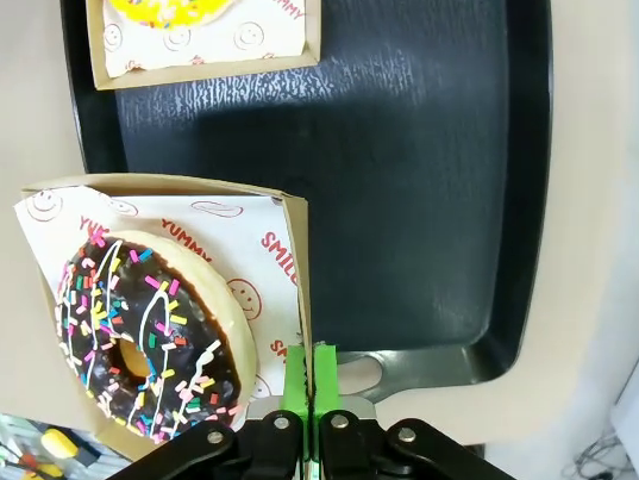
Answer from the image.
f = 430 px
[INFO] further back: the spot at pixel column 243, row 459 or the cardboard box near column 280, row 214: the cardboard box near column 280, row 214
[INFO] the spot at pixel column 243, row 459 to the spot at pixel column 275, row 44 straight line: 21.0 centimetres
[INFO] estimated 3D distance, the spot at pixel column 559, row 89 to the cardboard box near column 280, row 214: 21.8 centimetres
